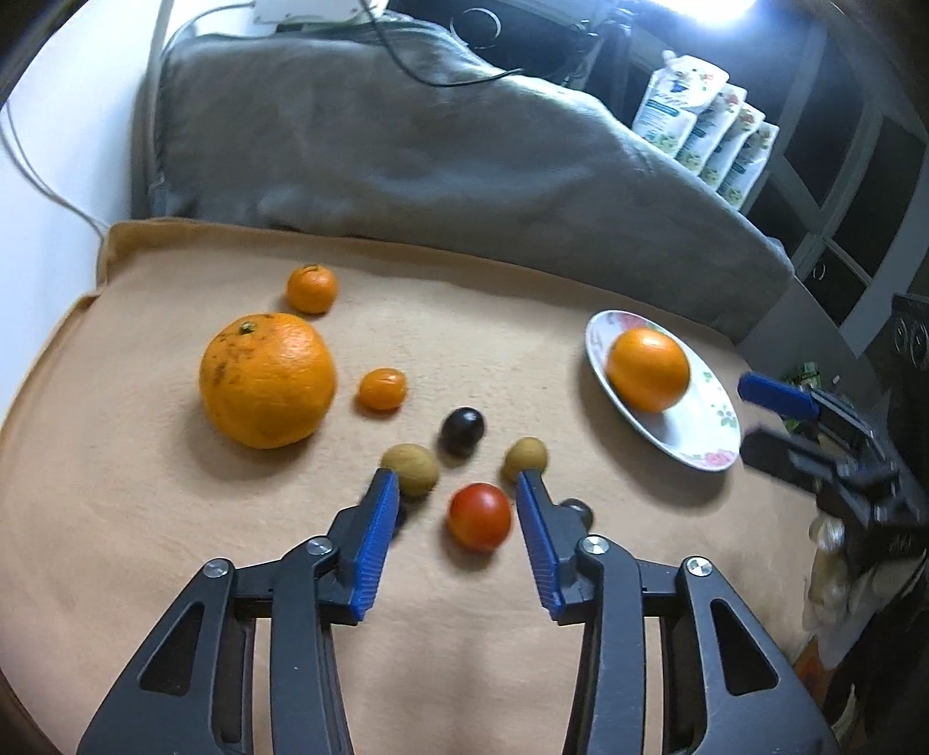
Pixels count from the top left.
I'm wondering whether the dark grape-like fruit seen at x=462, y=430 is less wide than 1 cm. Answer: Nope
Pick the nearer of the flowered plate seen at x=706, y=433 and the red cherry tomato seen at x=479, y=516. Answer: The red cherry tomato
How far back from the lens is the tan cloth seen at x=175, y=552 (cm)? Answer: 11.0 cm
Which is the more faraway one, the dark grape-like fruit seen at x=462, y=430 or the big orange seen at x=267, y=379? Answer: The dark grape-like fruit
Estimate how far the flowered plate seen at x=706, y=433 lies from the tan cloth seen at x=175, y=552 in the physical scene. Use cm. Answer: 38.6 cm
